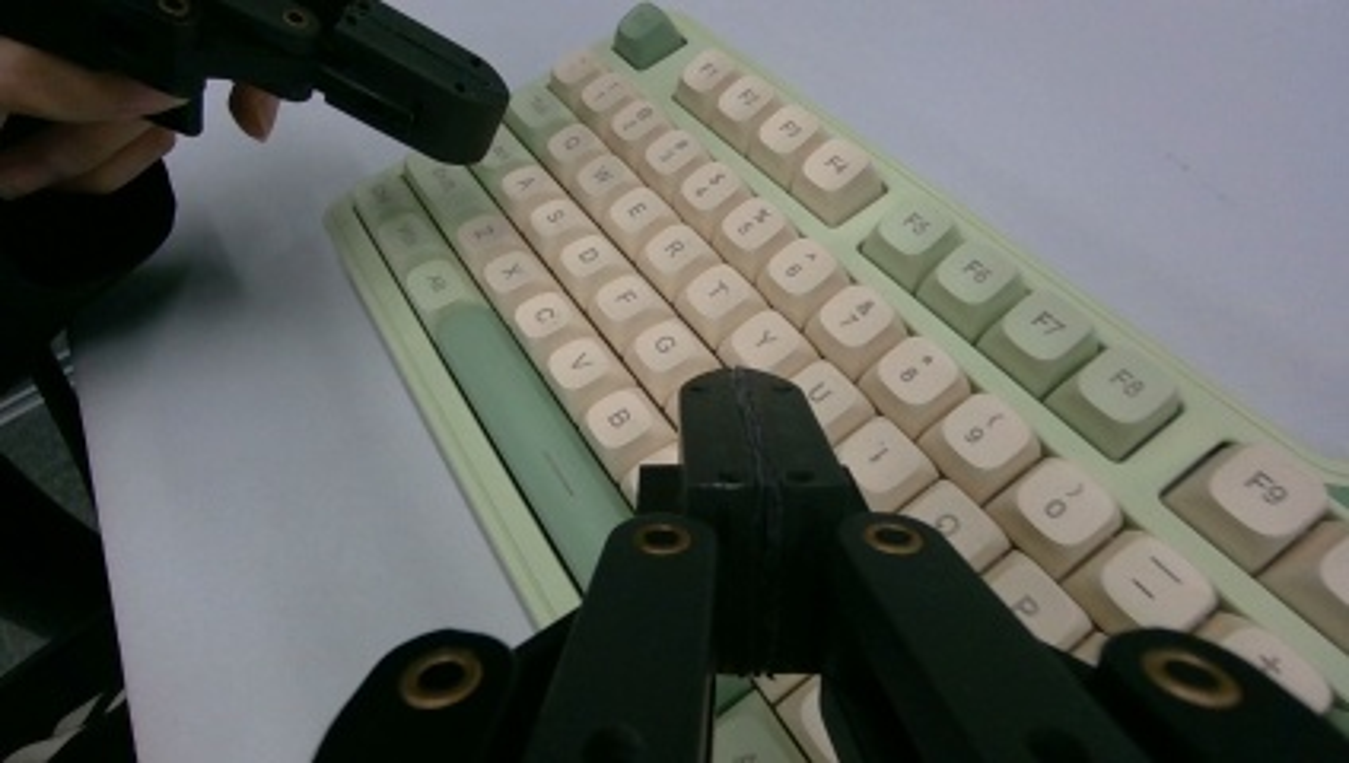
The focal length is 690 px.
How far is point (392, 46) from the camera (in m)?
0.159
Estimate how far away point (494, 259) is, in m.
0.193
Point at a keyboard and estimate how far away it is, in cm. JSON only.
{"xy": [682, 233], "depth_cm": 18.3}
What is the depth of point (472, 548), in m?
0.177
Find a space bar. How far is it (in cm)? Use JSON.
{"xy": [577, 503], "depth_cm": 15.0}
